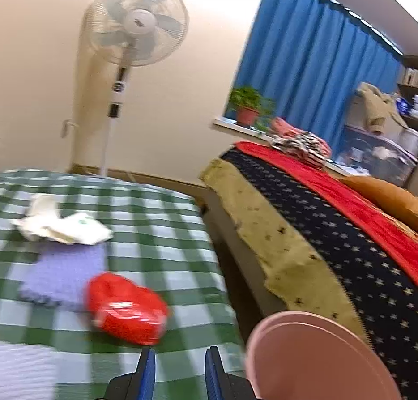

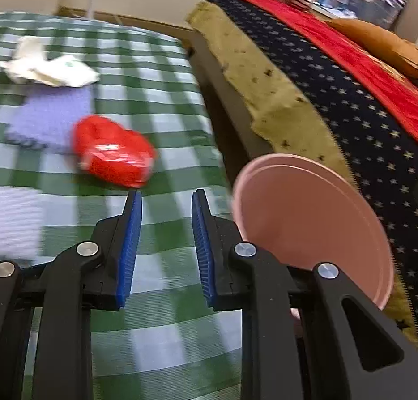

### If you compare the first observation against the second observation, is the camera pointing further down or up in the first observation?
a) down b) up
b

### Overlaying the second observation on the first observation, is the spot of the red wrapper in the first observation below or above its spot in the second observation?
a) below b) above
a

